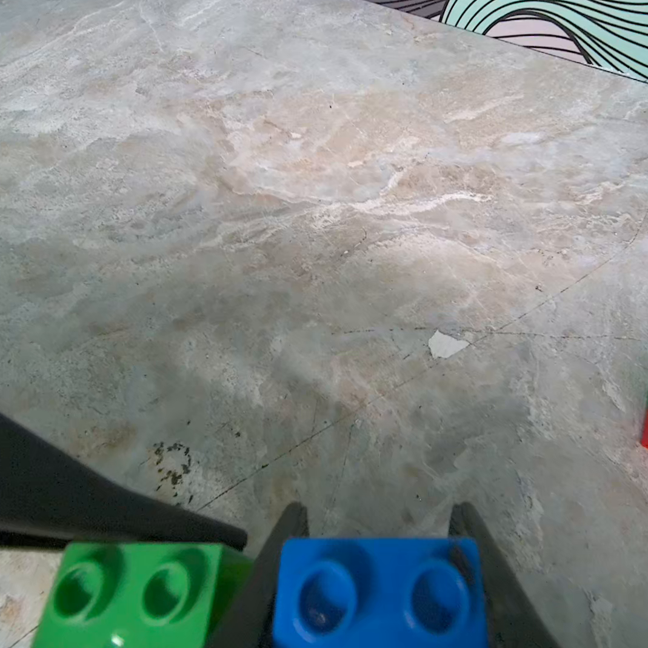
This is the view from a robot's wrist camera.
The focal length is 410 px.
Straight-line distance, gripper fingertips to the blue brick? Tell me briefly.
3.9cm in a straight line.
